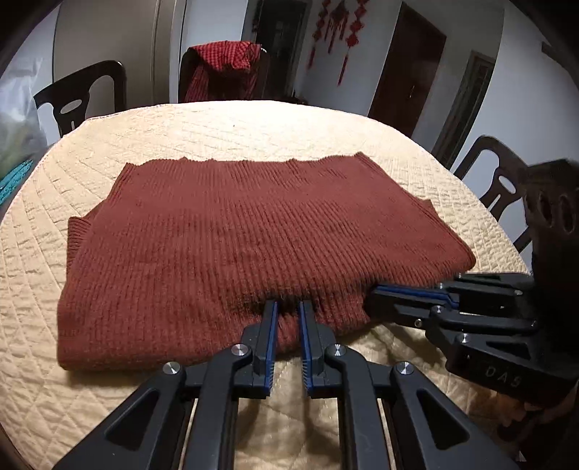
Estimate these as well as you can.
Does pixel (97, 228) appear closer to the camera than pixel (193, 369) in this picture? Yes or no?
no

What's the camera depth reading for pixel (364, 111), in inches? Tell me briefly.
Approximately 76.7 in.

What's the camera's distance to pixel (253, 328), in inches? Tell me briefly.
The camera is 3.7 in from pixel (253, 328).

